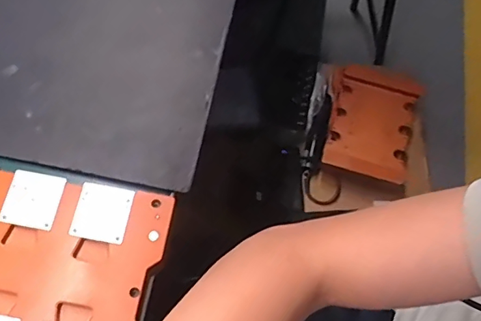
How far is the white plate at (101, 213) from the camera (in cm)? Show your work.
Opposite edges: (109, 185), (95, 241)
Actual size ≈ 4.9 cm
Apparent size = √((109 - 95)² + (241 - 185)²) = 58 px
Focal length ≈ 480 px
Distance = focal length × actual size / apparent size = 480 × 4.9 / 58 = 40.6 cm
